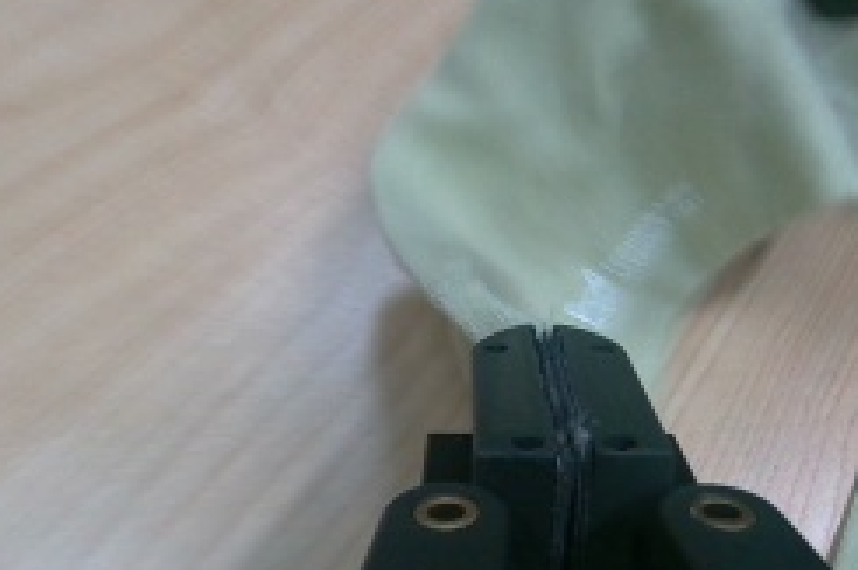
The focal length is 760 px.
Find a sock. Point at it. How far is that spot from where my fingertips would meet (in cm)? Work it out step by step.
Where the fingertips would meet: pixel (534, 418), depth ≈ 11.4 cm
Sock: pixel (646, 113), depth ≈ 15.4 cm
Forward = object depth - fingertip depth = 15.4 - 11.4 = 4.0 cm
Right of the fingertips ≈ 2.6 cm
Down from the fingertips ≈ -5.9 cm
Total distance = √(forward² + right² + down²) = √(4.0² + 2.6² + (-5.9)²) = 7.6 cm
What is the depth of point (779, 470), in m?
0.166
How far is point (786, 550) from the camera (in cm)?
6.9
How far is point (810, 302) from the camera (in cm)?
18.9
